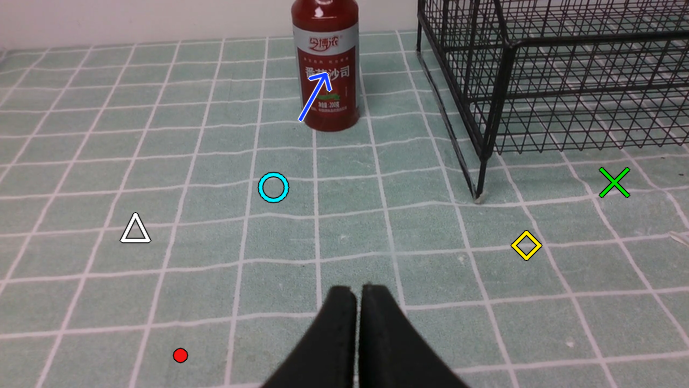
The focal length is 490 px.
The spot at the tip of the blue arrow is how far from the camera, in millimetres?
376 mm
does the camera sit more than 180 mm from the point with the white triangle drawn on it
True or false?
True
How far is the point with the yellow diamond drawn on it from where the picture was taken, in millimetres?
308 mm
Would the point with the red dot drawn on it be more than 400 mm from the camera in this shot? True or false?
False
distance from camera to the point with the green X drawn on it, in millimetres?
351 mm
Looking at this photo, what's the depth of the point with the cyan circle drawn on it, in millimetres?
356 mm
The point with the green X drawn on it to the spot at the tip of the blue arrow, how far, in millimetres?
225 mm
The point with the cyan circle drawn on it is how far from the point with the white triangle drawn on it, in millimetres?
96 mm
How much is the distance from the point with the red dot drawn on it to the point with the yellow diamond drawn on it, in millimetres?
214 mm
